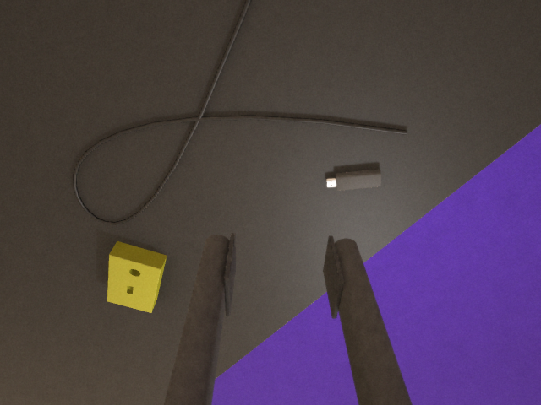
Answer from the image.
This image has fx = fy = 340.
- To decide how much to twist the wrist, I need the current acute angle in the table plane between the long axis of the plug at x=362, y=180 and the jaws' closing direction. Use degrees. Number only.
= 13
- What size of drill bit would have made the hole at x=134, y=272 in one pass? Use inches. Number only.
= 0.4
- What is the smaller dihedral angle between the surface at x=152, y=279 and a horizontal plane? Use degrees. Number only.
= 0
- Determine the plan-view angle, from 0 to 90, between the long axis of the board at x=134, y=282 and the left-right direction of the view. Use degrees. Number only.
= 71
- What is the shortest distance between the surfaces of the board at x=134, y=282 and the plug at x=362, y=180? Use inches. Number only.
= 7.1
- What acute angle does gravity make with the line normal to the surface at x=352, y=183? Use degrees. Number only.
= 0
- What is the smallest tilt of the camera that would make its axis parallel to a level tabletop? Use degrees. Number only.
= 49
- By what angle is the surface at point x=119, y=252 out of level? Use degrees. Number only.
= 89
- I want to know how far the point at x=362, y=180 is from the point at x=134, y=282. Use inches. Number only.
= 9.7
